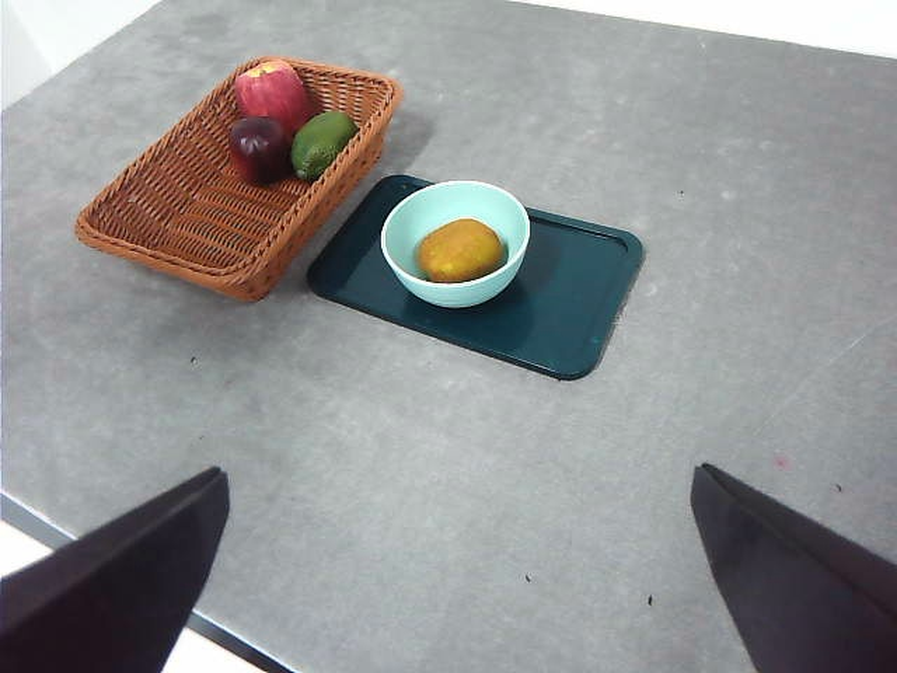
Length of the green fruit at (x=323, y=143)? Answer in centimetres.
7.4
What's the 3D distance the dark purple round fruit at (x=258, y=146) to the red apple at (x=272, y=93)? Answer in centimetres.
6.9
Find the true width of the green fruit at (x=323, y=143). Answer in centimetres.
4.5
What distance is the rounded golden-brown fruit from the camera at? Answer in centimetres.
50.8
